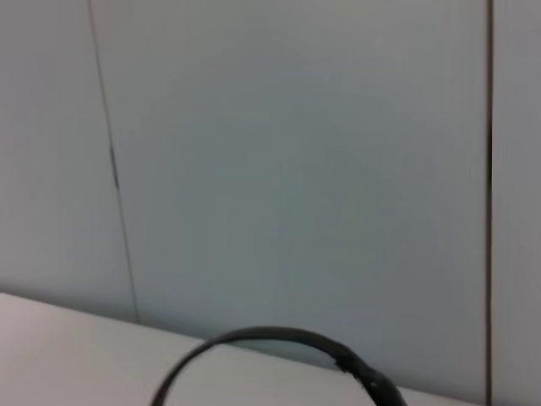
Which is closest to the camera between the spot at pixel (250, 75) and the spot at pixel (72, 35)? The spot at pixel (250, 75).
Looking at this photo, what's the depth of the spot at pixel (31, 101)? ~24.9 inches.
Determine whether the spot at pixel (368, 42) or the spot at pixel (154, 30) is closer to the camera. The spot at pixel (368, 42).
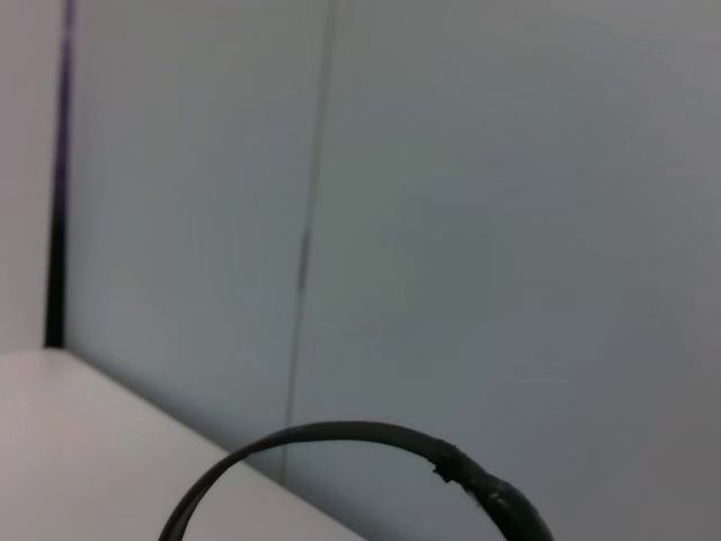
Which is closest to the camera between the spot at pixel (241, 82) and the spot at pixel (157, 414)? The spot at pixel (241, 82).
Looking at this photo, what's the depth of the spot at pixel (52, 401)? ~27.0 inches.
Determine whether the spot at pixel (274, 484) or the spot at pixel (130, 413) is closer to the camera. The spot at pixel (274, 484).
